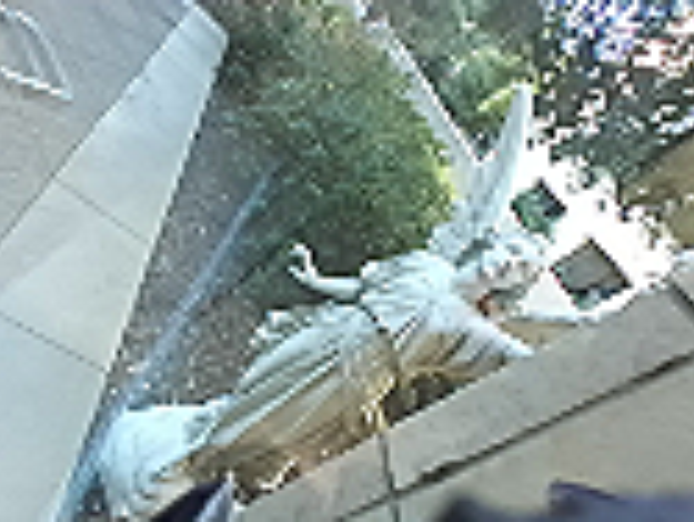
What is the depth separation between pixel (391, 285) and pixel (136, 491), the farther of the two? 184 mm
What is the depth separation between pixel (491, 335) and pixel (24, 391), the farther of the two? 189 mm
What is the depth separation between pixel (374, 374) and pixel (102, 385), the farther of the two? 358 mm
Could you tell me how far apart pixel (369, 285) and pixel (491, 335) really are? 280 mm
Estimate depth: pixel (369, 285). 1057 mm
